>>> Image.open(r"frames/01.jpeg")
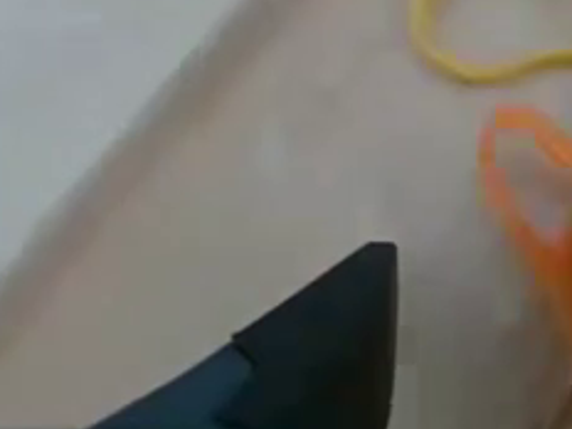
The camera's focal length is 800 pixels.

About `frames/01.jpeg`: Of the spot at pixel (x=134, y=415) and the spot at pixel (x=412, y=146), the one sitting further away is the spot at pixel (x=412, y=146).
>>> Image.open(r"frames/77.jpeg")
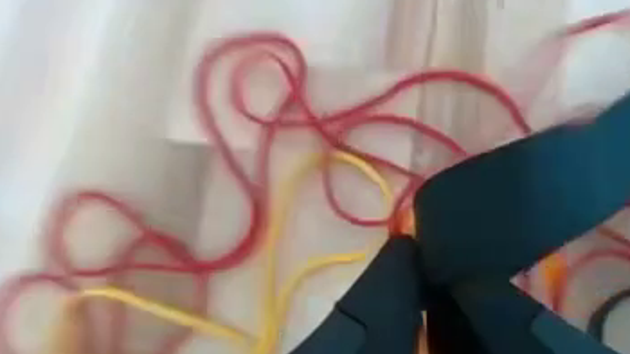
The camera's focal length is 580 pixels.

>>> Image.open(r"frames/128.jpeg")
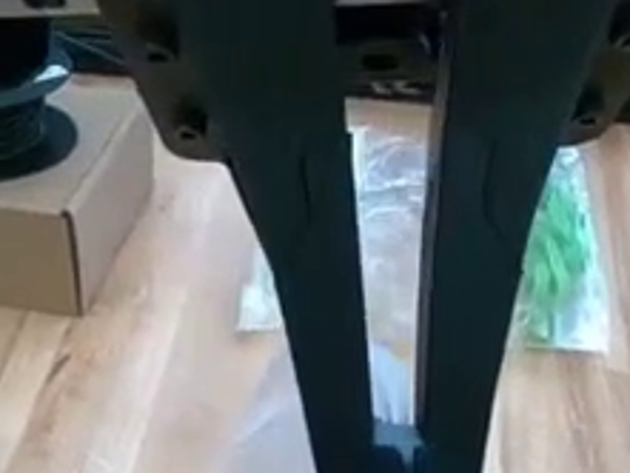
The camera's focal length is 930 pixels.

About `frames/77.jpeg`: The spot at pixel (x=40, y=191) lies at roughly 23 centimeters from the camera.
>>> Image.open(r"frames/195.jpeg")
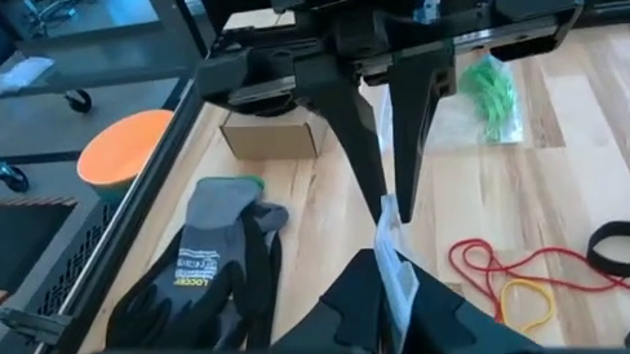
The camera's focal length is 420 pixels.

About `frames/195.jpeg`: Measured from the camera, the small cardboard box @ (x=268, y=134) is 47 centimeters away.
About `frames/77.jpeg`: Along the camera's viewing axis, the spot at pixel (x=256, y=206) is 20 centimeters out.
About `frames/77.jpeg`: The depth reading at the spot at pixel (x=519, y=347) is 6 centimeters.
